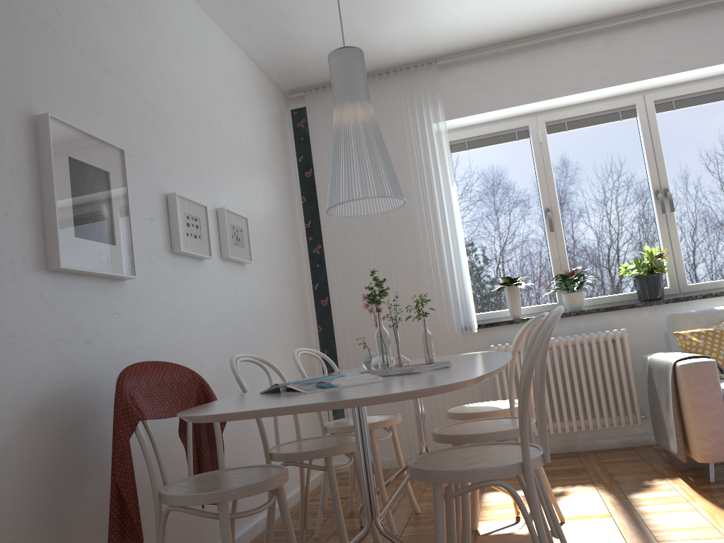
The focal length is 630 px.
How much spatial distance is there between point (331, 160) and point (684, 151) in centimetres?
331

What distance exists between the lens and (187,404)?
2.22 m

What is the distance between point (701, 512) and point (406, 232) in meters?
2.56

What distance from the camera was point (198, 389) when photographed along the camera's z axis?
7.50 feet

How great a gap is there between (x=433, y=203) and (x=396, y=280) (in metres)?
0.61

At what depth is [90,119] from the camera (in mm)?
2379

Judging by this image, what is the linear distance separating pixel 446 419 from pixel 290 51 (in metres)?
2.74

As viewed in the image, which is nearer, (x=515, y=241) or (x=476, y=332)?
(x=476, y=332)

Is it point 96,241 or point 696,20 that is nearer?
point 96,241

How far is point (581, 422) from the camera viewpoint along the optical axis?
4.04 m

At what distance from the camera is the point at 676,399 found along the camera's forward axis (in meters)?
3.21

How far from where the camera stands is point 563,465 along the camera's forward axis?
12.7 feet

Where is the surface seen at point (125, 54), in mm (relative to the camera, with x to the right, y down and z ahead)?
(-1018, -983, 2698)

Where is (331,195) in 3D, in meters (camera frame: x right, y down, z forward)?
(-0.11, -0.31, 2.21)

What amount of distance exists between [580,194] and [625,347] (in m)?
1.22

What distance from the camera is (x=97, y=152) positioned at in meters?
2.31

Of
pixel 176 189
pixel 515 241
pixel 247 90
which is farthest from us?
pixel 515 241

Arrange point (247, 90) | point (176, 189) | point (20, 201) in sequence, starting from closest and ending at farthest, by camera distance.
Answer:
point (20, 201) < point (176, 189) < point (247, 90)

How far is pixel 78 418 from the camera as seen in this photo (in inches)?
81.4

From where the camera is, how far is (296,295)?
14.6ft

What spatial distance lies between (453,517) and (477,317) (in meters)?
2.78

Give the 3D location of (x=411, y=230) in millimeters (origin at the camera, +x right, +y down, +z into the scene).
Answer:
(360, -372, 4521)

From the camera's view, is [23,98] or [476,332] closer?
[23,98]
